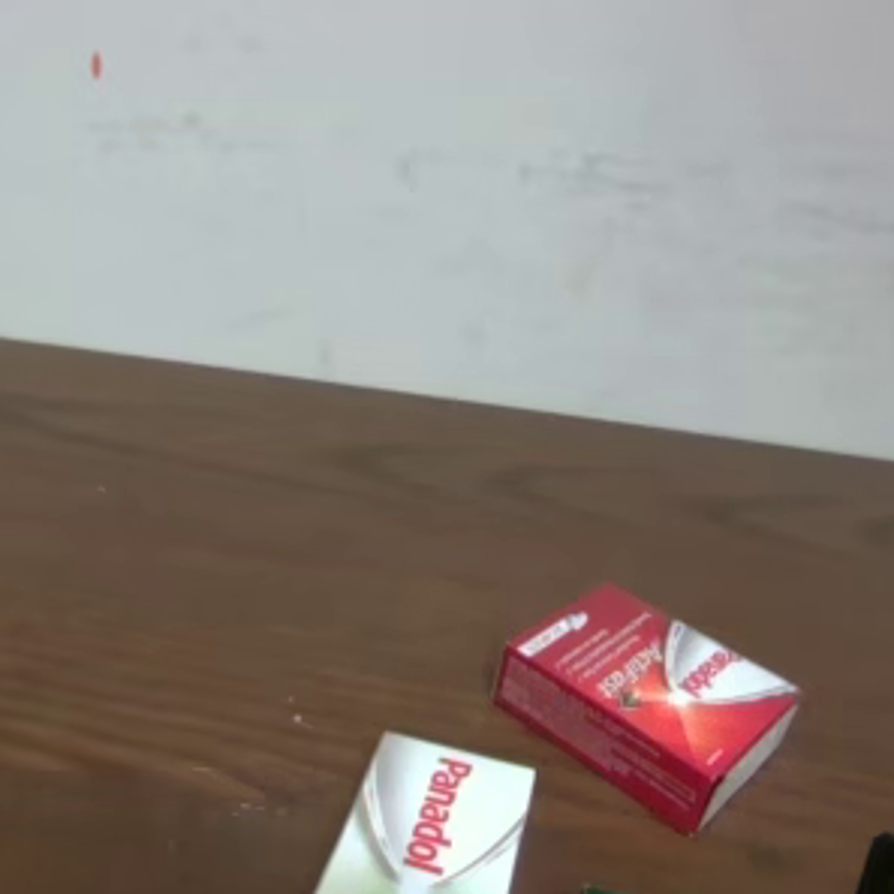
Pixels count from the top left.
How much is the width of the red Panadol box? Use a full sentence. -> The width of the red Panadol box is 8.8 cm.
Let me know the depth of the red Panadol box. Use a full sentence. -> Seen from the camera, the red Panadol box lies at a depth of 34.6 cm.
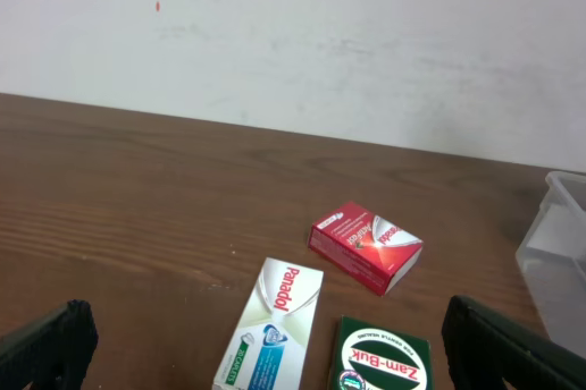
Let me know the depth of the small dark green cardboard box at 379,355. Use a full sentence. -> Seen from the camera, the small dark green cardboard box at 379,355 lies at a depth of 25.0 cm.
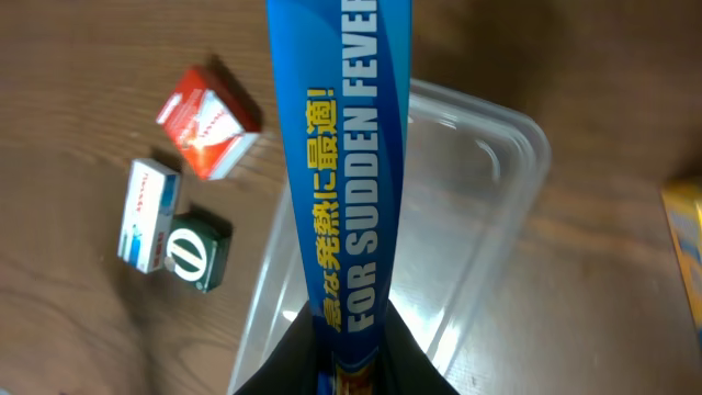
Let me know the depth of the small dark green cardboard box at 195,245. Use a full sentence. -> Seen from the camera, the small dark green cardboard box at 195,245 lies at a depth of 36.2 cm.
